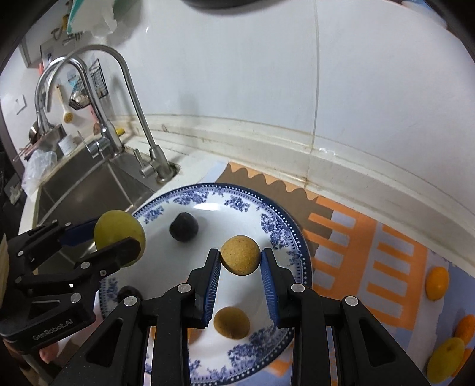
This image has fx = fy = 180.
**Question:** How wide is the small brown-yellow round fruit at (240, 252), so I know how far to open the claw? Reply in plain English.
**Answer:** Best guess: 1.0 in.

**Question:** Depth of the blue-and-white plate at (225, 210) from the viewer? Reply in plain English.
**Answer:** 8.0 in.

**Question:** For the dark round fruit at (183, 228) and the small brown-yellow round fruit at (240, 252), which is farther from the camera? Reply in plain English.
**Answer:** The dark round fruit.

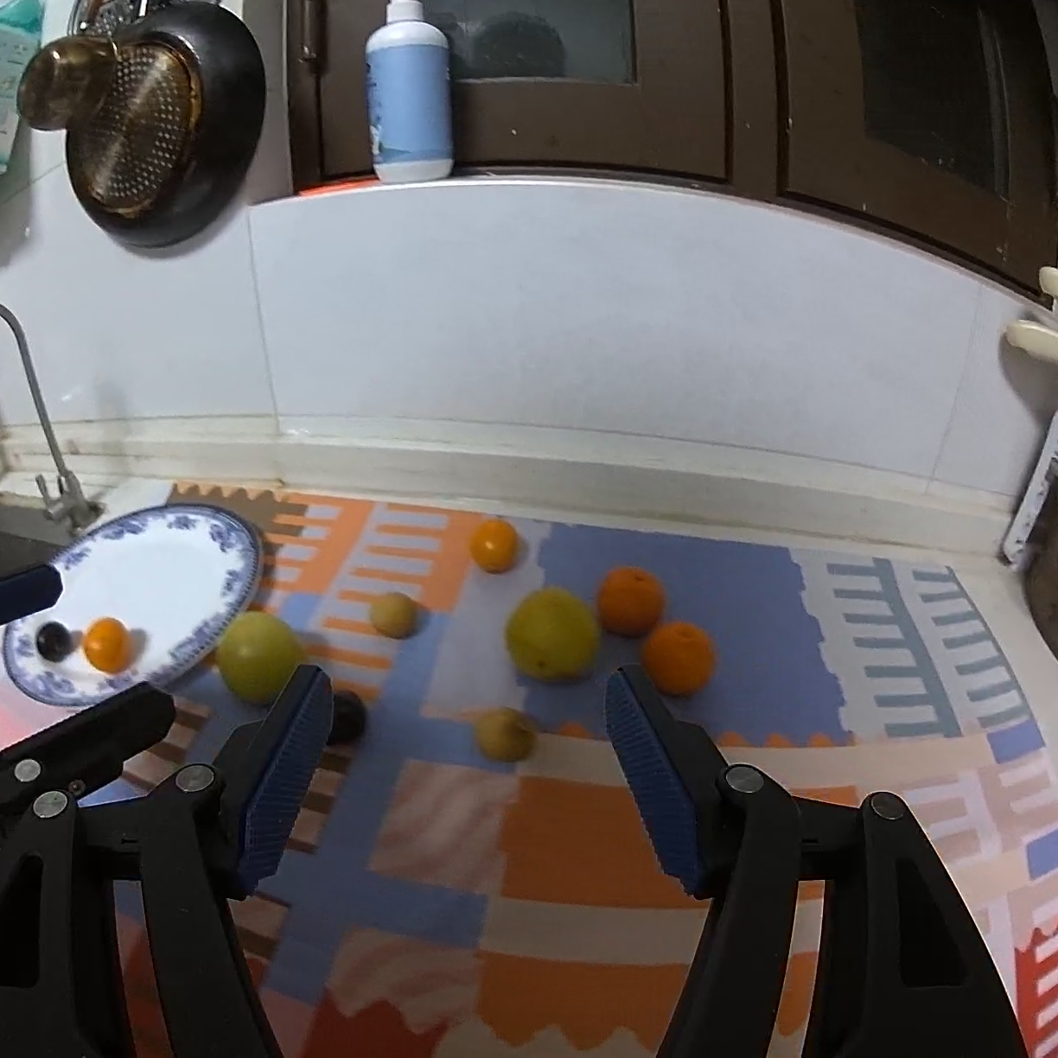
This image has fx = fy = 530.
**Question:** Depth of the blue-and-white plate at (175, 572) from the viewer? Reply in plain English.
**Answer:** 13.9 in.

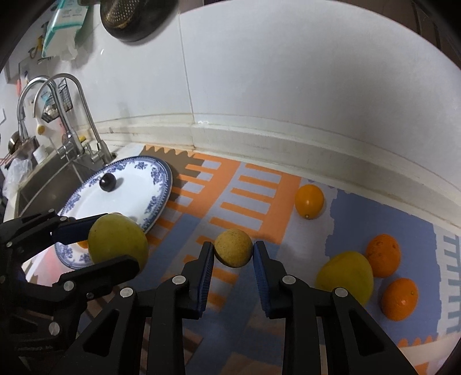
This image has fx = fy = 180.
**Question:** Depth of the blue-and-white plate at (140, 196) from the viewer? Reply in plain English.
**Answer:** 8.6 in.

